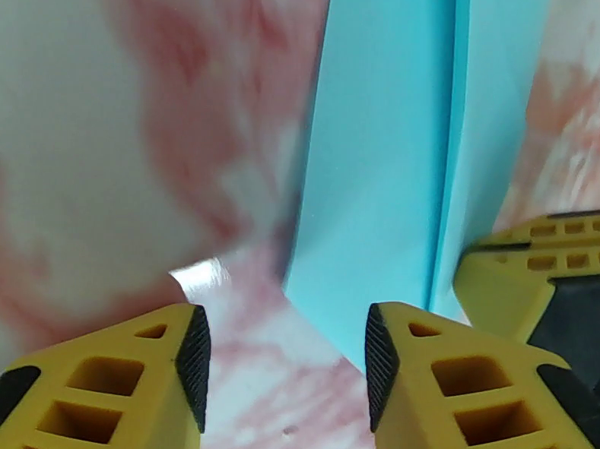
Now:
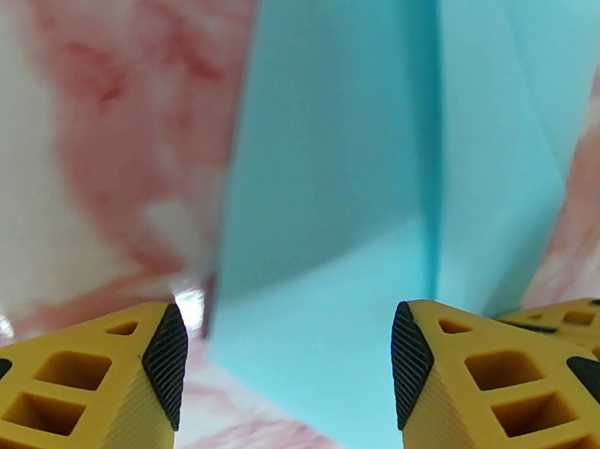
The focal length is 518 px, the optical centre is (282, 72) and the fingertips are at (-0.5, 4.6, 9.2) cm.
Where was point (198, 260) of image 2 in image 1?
[266, 216]
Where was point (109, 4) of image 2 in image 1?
out of view
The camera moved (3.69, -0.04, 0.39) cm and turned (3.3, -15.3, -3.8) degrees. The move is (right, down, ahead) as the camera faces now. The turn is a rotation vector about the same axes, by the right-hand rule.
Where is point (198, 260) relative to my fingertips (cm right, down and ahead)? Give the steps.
Same point in image 1: (266, 216)
Lens distortion: small
Without the rotation = (266, 216) rotated by (-3.3, 15.3, 3.8) degrees = (396, 256)
Disparity in x = 396 - 198 = 198 px
Pixels from centre = 396 - 282 = 114 px
Depth = (focal length × move right - pixels from centre × move ahead) / disparity = (518 × 3.69 - 114 × 0.39) / 198 = (1911.42 - 44.46) / 198 = 1866.96 / 198 = 9.4 cm
Right of the camera ≈ -1.6 cm
Down from the camera ≈ 3.7 cm
From the fingertips = (right, down, depth) - fingertips = (-1.6, 3.7, 9.4) - (-0.5, 4.6, 9.2) = (-1.1, -0.9, 0.2) cm
Between the fingers? maybe
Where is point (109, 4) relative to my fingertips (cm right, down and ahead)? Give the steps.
Same point in image 1: out of view, so can't triangulate
Estimated depth ≈ 8.0 cm
Right of the camera = (x - centre x) × depth / focal length = (109 - 282) × 8.0 / 518 = -2.7 cm
Down from the camera = (y - centre y) × depth / focal length = (4 - 72) × 8.0 / 518 = -1.1 cm
From the fingertips = (right, down, depth) - fingertips = (-2.7, -1.1, 8.0) - (-0.5, 4.6, 9.2) = (-2.2, -5.7, -1.2) cm
Between the fingers? no
